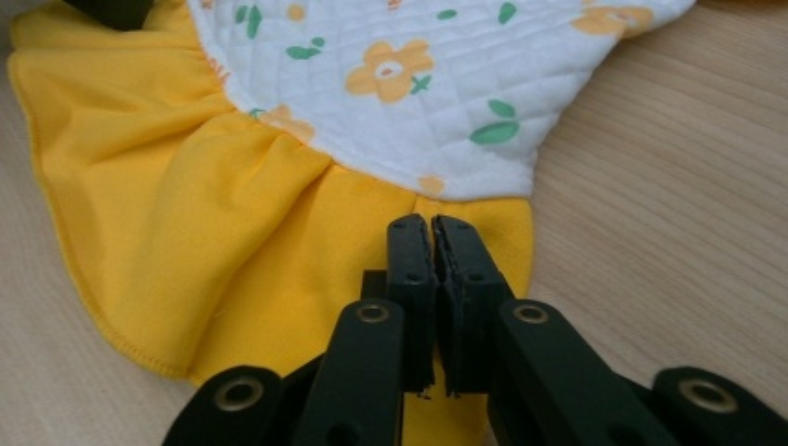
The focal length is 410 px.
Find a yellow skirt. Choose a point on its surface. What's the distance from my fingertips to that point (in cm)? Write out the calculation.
Where the fingertips would meet: pixel (425, 246), depth: about 11.2 cm
Yellow skirt: pixel (222, 227), depth: about 9.7 cm
Ahead = object depth - fingertip depth = 9.7 - 11.2 = -1.5 cm
Right of the fingertips: about -5.0 cm
Down from the fingertips: about -0.5 cm
Total distance = sqrt(ahead^2 + right^2 + down^2) = sqrt((-1.5)^2 + (-5.0)^2 + (-0.5)^2) = 5.2 cm
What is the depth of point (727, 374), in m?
0.097
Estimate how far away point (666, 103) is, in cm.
13.7
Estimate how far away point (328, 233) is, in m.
0.100
